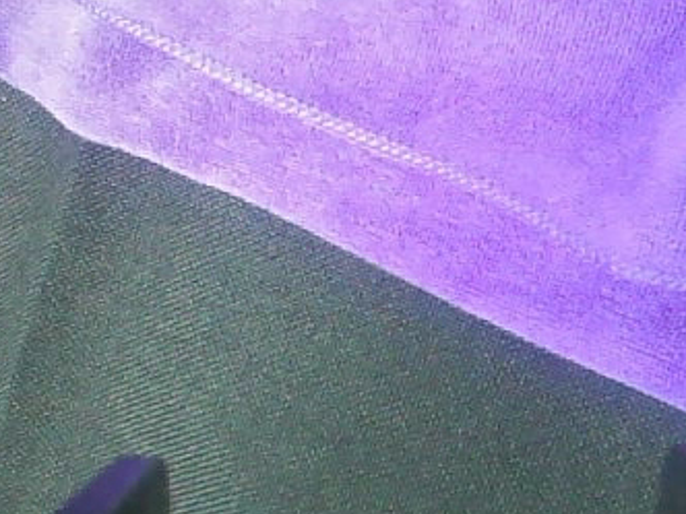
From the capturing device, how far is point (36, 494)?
13.03 inches

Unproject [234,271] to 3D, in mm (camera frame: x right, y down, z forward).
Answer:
(-30, 4, 287)

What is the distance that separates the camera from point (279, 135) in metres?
0.266

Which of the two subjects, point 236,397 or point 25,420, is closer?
point 236,397

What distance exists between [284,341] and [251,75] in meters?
0.072

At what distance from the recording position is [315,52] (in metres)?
0.253

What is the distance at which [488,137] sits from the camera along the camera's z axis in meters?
0.239

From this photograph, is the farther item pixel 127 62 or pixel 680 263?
pixel 127 62

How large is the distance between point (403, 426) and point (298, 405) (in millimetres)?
31

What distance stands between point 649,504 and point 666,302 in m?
0.049

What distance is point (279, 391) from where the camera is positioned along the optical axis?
11.22 inches

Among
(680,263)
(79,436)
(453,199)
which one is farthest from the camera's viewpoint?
(79,436)

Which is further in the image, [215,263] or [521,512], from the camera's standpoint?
[215,263]

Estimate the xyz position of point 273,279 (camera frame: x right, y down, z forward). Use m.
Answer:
(-0.019, 0.006, 0.281)

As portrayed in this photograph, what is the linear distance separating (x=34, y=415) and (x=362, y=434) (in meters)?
0.113

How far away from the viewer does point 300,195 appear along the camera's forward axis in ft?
0.886

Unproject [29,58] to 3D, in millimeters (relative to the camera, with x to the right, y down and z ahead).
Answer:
(-88, -56, 301)

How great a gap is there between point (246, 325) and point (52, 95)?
8.6 cm

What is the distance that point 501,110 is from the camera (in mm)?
236

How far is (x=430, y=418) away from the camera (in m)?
0.265

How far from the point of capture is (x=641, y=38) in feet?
0.717

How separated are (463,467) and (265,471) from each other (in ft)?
0.195

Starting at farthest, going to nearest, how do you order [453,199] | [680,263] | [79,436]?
[79,436]
[453,199]
[680,263]
